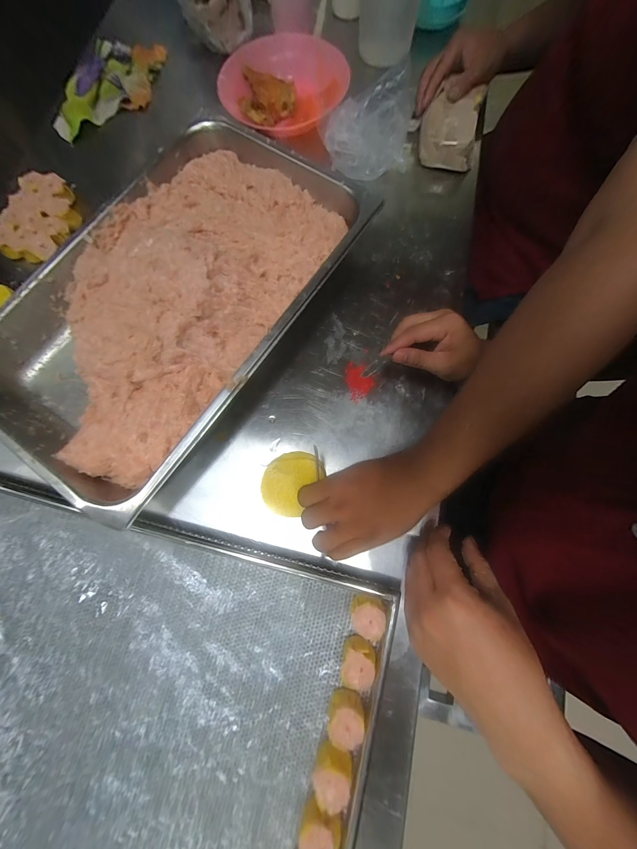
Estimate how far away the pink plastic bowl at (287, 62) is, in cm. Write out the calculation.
Edges: (217, 83), (349, 83)
Real size ~ 22.5 cm
Size in pixels = 349 - 217 = 132 px
Focal length ~ 280 px
Distance = focal length * real size / size in pixels = 280 * 22.5 / 132 = 47.7 cm
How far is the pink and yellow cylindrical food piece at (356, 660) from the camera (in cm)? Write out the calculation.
Edges: (362, 637), (355, 691)
Real size ~ 5.8 cm
Size in pixels = sqrt((362 - 355)**2 + (691 - 637)**2) = 54 px
Distance = focal length * real size / size in pixels = 280 * 5.8 / 54 = 30.1 cm
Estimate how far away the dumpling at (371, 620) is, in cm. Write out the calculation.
Edges: (374, 597), (374, 645)
Real size ~ 5.3 cm
Size in pixels = 645 - 597 = 48 px
Distance = focal length * real size / size in pixels = 280 * 5.3 / 48 = 30.9 cm
